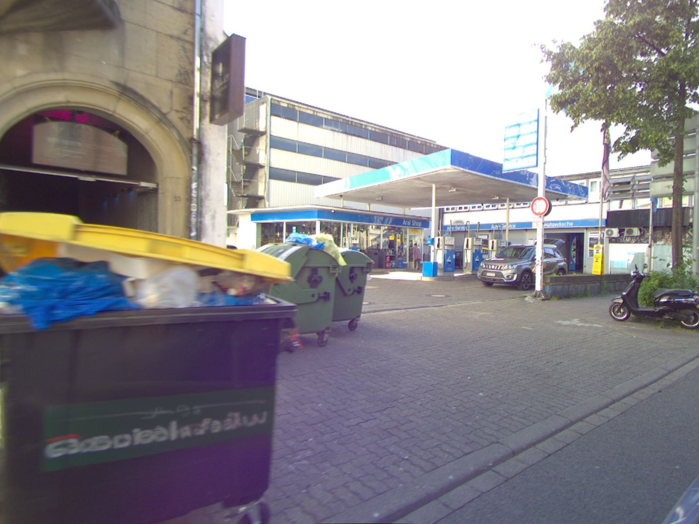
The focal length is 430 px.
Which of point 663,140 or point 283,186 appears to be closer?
point 663,140

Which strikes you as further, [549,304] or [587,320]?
[549,304]

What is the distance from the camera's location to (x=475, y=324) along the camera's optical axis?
28.1 ft

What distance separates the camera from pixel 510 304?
11.6 meters

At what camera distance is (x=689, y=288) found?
875 centimetres

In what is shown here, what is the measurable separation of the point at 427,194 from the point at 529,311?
12.7 meters

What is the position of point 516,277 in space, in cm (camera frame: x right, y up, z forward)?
(580, -50, 1479)

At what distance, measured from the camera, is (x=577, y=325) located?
885cm

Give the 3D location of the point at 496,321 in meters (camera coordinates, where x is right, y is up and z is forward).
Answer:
(3.12, -1.20, 9.04)

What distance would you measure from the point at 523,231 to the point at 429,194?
627 inches

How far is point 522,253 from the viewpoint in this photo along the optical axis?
17.1m

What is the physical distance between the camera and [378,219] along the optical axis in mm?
25557

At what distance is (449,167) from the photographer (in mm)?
15712

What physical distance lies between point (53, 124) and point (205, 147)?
197 centimetres

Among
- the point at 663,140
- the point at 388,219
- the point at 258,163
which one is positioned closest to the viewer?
the point at 663,140

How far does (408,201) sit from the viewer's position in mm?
25769

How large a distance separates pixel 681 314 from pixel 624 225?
77.6 feet

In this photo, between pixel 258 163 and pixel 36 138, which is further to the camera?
pixel 258 163

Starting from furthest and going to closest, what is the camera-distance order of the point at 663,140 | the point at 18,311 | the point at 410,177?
the point at 410,177, the point at 663,140, the point at 18,311

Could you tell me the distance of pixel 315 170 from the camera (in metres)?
31.6

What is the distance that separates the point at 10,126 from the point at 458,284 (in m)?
13.6

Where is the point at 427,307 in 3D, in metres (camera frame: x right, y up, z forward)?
(1.90, -1.05, 10.38)

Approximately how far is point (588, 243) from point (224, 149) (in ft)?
101
